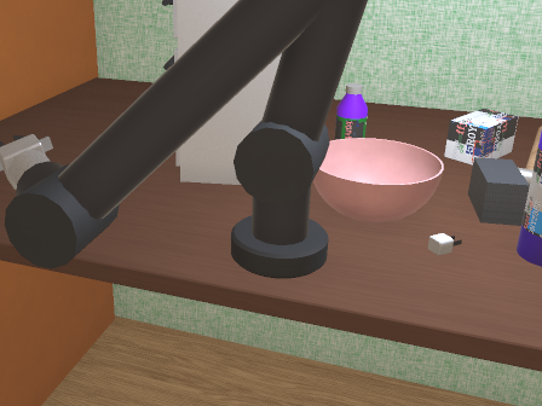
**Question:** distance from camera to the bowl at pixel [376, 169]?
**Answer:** about 105.5 centimeters

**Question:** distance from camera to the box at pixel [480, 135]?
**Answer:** about 116.8 centimeters

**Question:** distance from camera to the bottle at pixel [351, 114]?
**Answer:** about 115.9 centimeters

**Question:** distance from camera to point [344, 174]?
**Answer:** about 104.8 centimeters

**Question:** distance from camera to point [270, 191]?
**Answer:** about 76.6 centimeters

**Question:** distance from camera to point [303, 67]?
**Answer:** about 71.1 centimeters

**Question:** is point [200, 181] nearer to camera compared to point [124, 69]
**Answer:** yep

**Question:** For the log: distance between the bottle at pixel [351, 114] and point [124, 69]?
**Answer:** about 82.2 centimeters

